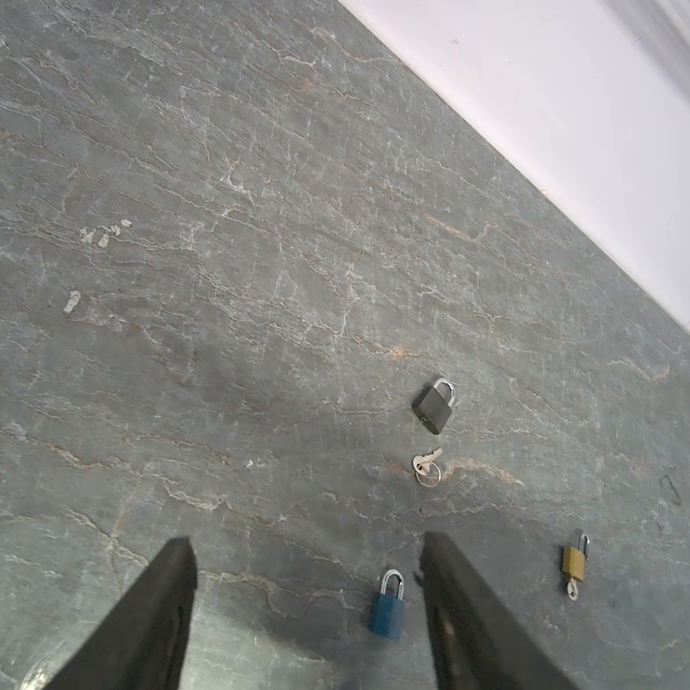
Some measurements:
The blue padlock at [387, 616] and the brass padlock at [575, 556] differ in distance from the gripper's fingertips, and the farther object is the brass padlock.
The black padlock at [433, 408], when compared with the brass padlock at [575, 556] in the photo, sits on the left.
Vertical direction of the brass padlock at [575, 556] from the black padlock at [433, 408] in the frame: down
